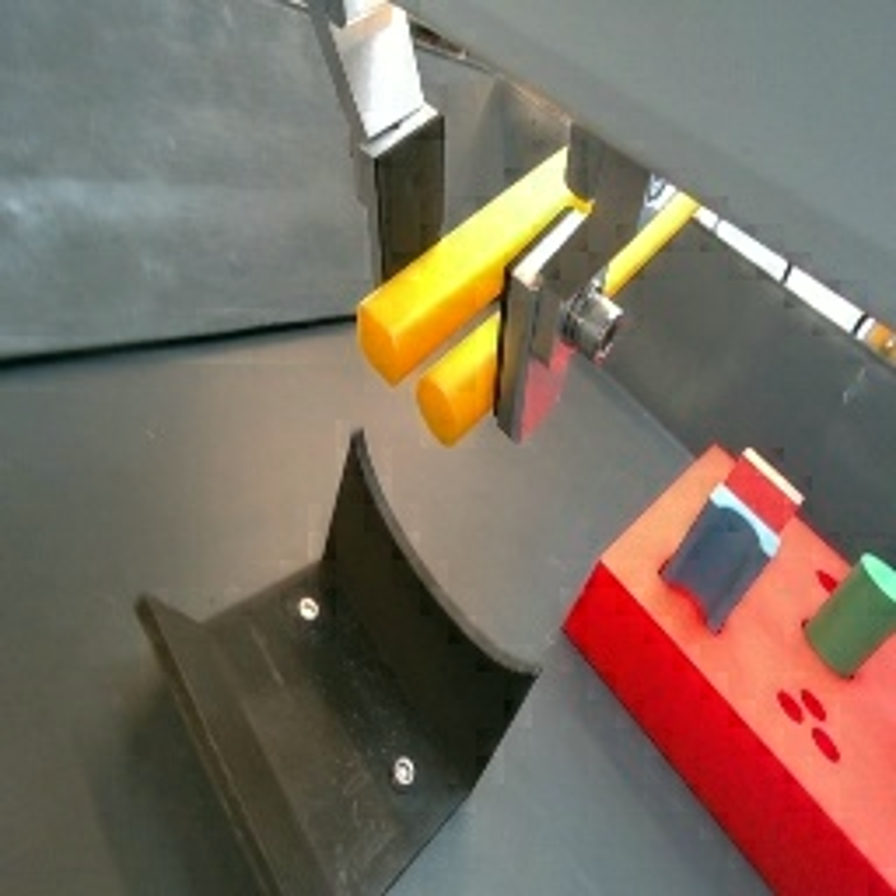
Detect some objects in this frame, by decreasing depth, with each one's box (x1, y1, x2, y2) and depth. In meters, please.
- green cylinder: [805, 553, 896, 679], 0.321 m
- red block with holes: [564, 448, 896, 896], 0.274 m
- black curved bracket: [136, 434, 539, 896], 0.250 m

